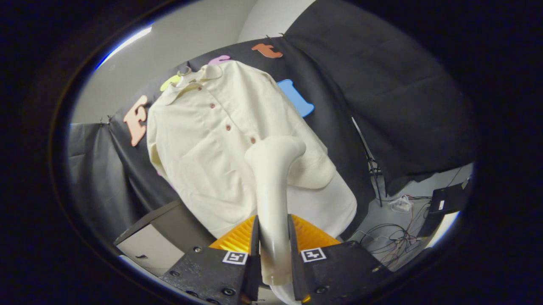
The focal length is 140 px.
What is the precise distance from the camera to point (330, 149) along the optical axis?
28.66 inches

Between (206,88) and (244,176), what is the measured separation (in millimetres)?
326

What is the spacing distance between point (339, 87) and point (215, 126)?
0.864m

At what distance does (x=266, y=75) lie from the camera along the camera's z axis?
0.385 meters

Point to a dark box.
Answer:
(449,199)

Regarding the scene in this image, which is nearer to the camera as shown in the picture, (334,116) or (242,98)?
(242,98)

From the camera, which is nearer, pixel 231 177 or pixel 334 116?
pixel 231 177

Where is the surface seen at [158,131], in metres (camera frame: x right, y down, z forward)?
(-0.342, -0.089, 0.299)

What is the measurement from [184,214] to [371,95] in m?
1.086

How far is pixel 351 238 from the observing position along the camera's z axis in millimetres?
895

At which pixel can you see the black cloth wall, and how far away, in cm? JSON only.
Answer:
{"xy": [382, 106], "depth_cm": 59.2}

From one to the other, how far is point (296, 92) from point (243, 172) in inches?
26.27

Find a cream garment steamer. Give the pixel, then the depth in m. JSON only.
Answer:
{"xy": [273, 178], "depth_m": 0.153}

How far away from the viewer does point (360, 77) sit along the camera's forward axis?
612 millimetres

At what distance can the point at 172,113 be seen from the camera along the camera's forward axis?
1.024ft

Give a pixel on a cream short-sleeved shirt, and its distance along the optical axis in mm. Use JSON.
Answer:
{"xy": [212, 140], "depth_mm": 320}

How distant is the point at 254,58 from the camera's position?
752 millimetres

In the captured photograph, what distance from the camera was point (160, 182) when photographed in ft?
1.927

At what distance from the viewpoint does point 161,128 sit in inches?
11.88

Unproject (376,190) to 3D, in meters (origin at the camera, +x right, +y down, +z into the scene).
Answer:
(0.907, 0.334, 0.963)

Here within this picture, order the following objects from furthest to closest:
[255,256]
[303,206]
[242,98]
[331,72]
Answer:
[331,72] > [242,98] > [303,206] > [255,256]
